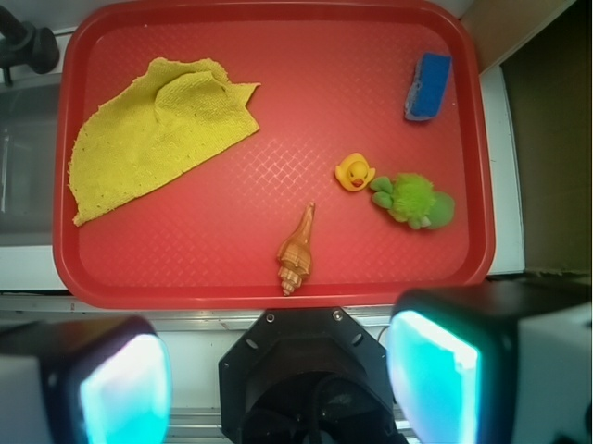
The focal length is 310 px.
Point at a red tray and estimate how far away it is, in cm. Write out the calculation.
Position in the image: (195, 244)
Edge pixels: (57, 154), (486, 154)
Apparent span = 486 - 57 = 429 px
Actual span ~ 40.1 cm
Distance from the camera = focal length * actual span / apparent span = 310 * 40.1 / 429 = 29.0 cm
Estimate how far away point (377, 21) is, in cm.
30.1
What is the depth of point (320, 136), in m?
0.290
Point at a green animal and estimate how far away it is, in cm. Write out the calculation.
Position in the image: (409, 198)
Edge pixels: (379, 176), (445, 224)
Apparent span = sqrt((445 - 379)**2 + (224 - 176)**2) = 82 px
Actual span ~ 7.2 cm
Distance from the camera = focal length * actual span / apparent span = 310 * 7.2 / 82 = 27.2 cm
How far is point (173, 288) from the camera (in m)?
0.276
